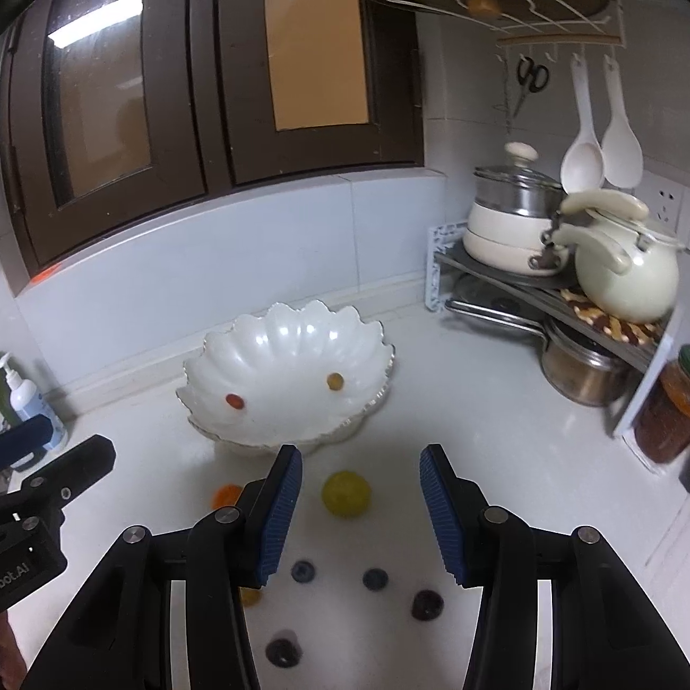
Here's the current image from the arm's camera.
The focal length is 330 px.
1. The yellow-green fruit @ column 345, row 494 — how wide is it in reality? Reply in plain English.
Something like 4.7 centimetres.
